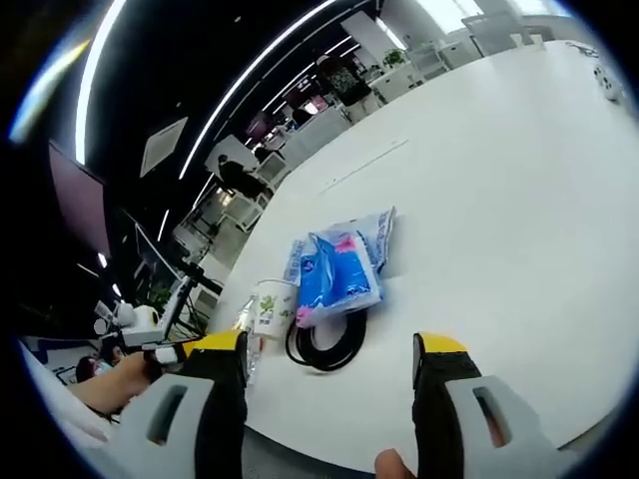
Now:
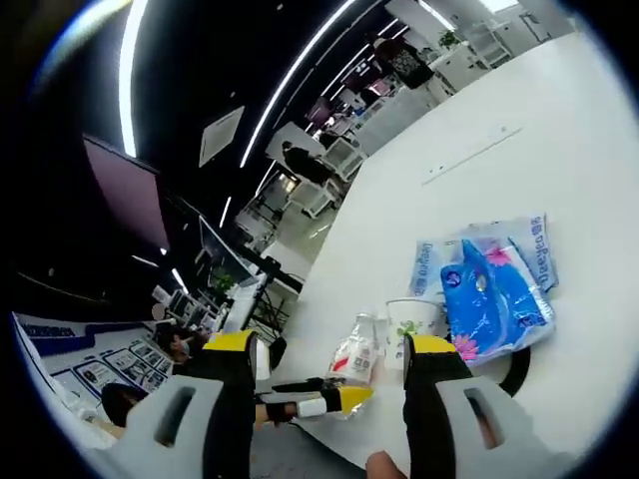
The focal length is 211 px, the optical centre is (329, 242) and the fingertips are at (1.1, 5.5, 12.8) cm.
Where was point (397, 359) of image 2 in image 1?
[261, 325]
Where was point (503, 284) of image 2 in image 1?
[343, 266]
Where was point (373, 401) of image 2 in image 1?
[260, 370]
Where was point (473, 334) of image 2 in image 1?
[311, 304]
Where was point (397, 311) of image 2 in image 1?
[262, 289]
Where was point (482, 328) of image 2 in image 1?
[318, 299]
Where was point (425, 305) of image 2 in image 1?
[283, 285]
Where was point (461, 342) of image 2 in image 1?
[303, 310]
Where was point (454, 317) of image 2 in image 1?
[303, 294]
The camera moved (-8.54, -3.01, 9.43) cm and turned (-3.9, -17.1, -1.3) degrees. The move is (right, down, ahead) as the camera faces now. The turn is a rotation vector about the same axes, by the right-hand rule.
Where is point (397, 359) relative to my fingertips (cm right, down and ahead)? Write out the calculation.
Same point in image 1: (261, 325)
Lens distortion: too large to triangulate
Estimated depth ≈ 18.9 cm
Right of the camera ≈ 7.2 cm
Down from the camera ≈ 12.4 cm
From the fingertips = (right, down, depth) − fingertips = (7.2, 12.4, 18.9) − (1.1, 5.5, 12.8) = (6.1, 6.9, 6.1) cm
Between the fingers? no
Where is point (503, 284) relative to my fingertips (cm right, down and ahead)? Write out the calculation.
Same point in image 1: (343, 266)
Lens distortion: too large to triangulate
Estimated depth ≈ 15.3 cm
Right of the camera ≈ 17.4 cm
Down from the camera ≈ 4.2 cm
From the fingertips = (right, down, depth) − fingertips = (17.4, 4.2, 15.3) − (1.1, 5.5, 12.8) = (16.3, -1.3, 2.5) cm
Between the fingers? no
